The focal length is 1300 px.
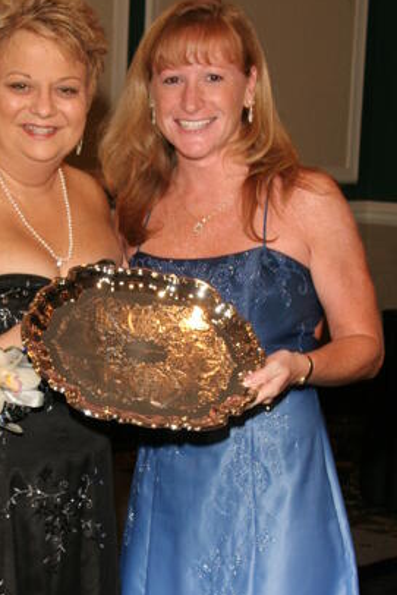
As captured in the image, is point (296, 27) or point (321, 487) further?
point (296, 27)

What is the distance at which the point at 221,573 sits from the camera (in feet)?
7.50

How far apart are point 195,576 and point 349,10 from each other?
532 centimetres

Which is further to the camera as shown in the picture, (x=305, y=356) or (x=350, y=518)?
(x=350, y=518)

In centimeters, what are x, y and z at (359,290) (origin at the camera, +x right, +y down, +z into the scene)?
(29, -1, 238)

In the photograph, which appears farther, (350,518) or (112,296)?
(350,518)

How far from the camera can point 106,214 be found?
2.40 metres

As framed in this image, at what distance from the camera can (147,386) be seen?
2.08 m

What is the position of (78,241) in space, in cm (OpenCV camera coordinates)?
(-21, -10, 224)

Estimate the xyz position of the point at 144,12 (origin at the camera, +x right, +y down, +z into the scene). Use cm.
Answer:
(-25, -130, 600)

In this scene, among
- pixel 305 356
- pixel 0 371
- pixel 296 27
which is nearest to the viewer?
pixel 0 371

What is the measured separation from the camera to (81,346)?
2.07 metres

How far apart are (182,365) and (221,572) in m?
0.42

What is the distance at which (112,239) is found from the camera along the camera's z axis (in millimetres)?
2352

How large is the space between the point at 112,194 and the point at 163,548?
27.7 inches

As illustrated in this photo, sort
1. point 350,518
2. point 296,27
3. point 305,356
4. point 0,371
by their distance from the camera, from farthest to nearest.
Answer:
point 296,27
point 350,518
point 305,356
point 0,371

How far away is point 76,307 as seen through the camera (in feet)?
6.86

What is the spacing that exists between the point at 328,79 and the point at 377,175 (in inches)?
23.7

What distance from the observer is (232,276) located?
91.9 inches

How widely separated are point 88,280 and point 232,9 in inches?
23.6

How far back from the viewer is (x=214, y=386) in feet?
6.82

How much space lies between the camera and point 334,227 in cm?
236

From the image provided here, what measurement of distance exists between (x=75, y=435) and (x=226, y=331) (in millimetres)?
300
